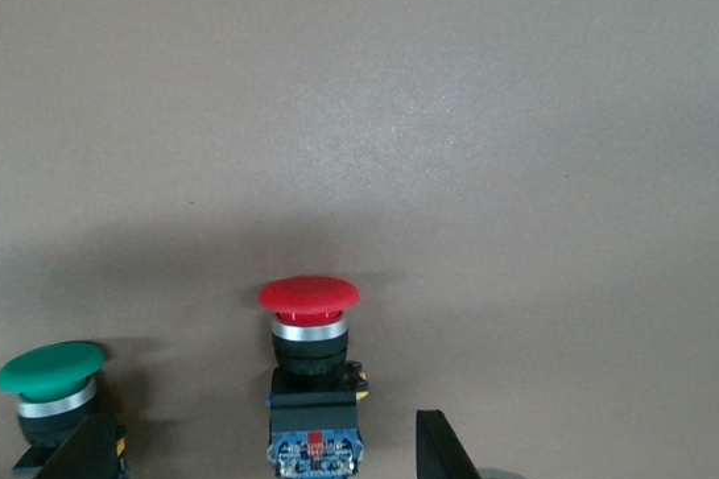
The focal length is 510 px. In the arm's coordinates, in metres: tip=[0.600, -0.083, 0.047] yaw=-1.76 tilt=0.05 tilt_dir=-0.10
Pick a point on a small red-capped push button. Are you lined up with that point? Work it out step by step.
Small red-capped push button: at (304, 300)
Where the gripper would land: (272, 379)
Gap right in the picture ≈ 0.013 m
Gap up in the picture ≈ 0.033 m
Picture right, in the arm's axes = (cos(yaw), sin(yaw)) = (cos(-1.76), sin(-1.76)) = (-0.188, -0.982)
Picture up, in the arm's axes = (-sin(yaw), cos(yaw)) = (0.982, -0.188)
Move = gap right * picture right + gap up * picture up = 0.013 * (-0.188, -0.982) + 0.033 * (0.982, -0.188) = (0.030, -0.019) m
Goal = tip + move = (0.600, -0.083) + (0.030, -0.019) = (0.630, -0.102) m
Distance to move = sqrt(0.030^2 + (-0.019)^2) = 0.036 m
Lined up (within 0.02 m)? 0.036 >= 0.02, so no
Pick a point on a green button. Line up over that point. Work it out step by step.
Green button: at (49, 372)
Where the gripper would land: (272, 379)
Gap right in the picture ≈ -0.085 m
Gap up in the picture ≈ 0.006 m
Picture right, in the arm's axes = (cos(yaw), sin(yaw)) = (cos(-1.76), sin(-1.76)) = (-0.188, -0.982)
Picture up, in the arm's axes = (-sin(yaw), cos(yaw)) = (0.982, -0.188)
Move = gap right * picture right + gap up * picture up = -0.085 * (-0.188, -0.982) + 0.006 * (0.982, -0.188) = (0.022, 0.082) m
Goal = tip + move = (0.600, -0.083) + (0.022, 0.082) = (0.622, -0.001) m
Distance to move = sqrt(0.022^2 + 0.082^2) = 0.085 m
Lined up before the move (within 0.02 m)? 0.085 >= 0.02, so no
